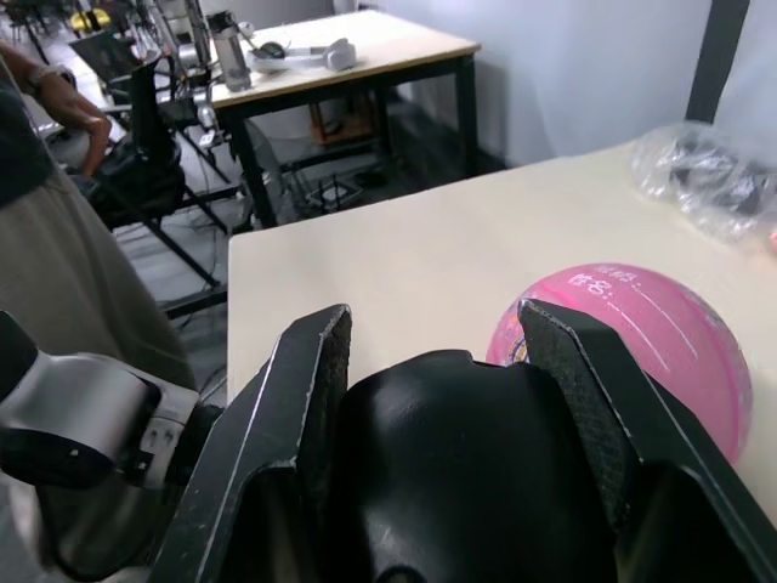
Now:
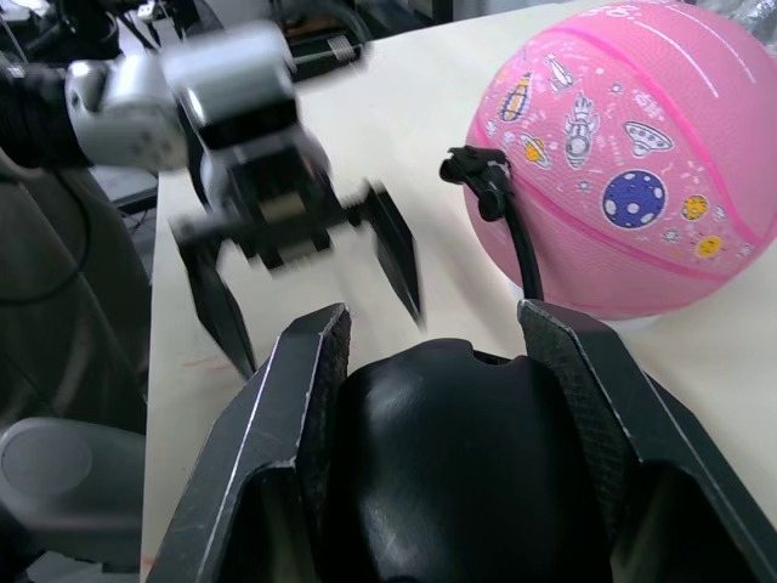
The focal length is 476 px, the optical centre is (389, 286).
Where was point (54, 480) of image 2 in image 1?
out of view
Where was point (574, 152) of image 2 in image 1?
hidden
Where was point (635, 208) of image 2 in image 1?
hidden
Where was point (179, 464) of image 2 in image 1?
out of view
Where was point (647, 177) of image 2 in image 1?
hidden
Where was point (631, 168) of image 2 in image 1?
hidden
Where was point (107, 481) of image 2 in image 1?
out of view
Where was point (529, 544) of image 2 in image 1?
on the gripper
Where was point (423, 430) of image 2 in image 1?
on the gripper
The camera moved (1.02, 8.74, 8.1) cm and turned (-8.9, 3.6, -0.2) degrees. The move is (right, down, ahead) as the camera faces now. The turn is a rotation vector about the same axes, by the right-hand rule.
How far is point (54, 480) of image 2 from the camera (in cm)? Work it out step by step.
Same point in image 1: out of view, so can't triangulate
Depth ≈ 33.5 cm
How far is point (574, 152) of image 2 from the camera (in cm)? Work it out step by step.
Same point in image 1: hidden, so can't triangulate
Depth ≈ 21.2 cm
